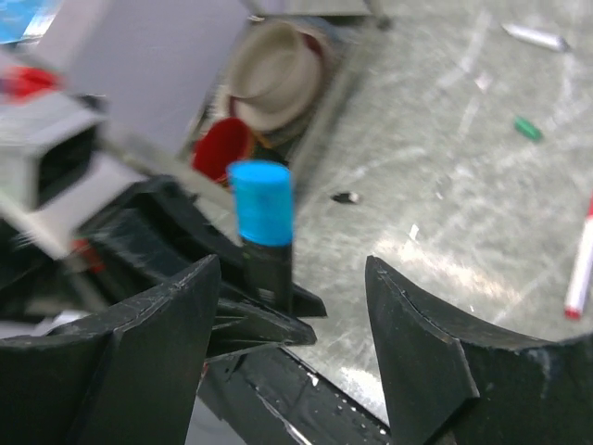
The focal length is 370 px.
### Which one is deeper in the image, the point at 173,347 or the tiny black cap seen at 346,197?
The tiny black cap seen at 346,197, by depth.

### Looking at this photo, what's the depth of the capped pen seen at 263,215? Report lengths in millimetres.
That's 155 millimetres.

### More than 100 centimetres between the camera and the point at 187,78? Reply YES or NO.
NO.

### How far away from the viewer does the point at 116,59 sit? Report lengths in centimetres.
The camera is 64.5 centimetres from the point at 116,59.

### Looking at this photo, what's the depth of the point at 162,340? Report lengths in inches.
Estimated at 3.6 inches.

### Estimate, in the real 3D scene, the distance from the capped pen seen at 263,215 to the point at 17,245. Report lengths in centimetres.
The distance is about 15.8 centimetres.

